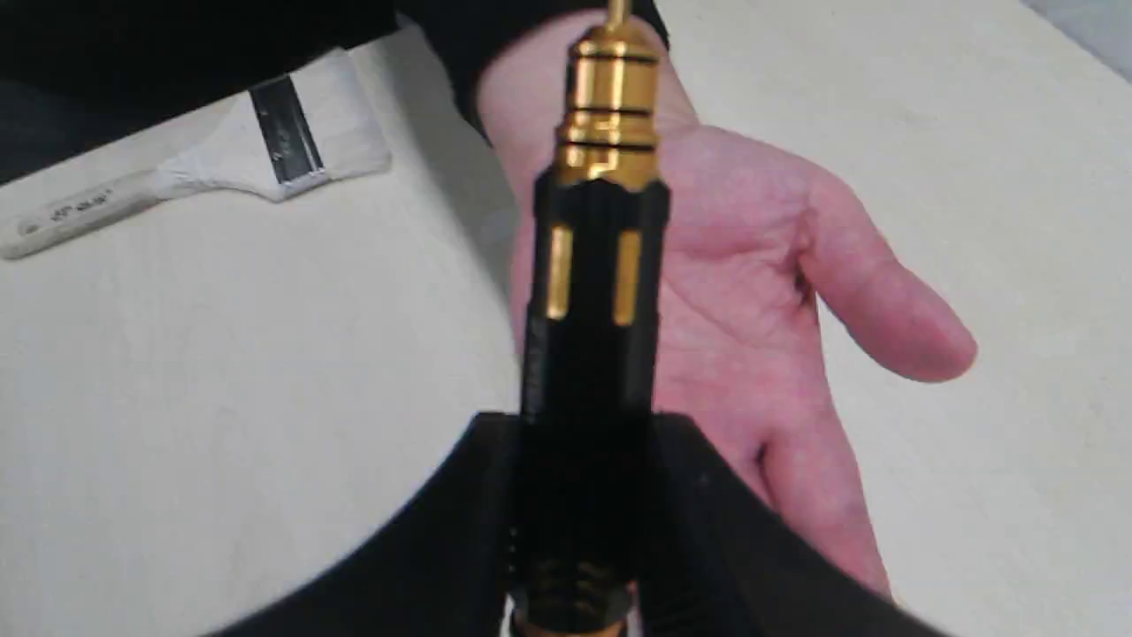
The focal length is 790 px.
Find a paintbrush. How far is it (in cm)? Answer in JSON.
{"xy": [296, 140], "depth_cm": 49.4}
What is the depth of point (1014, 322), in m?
0.38
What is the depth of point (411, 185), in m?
0.47
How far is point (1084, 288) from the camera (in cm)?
38.8
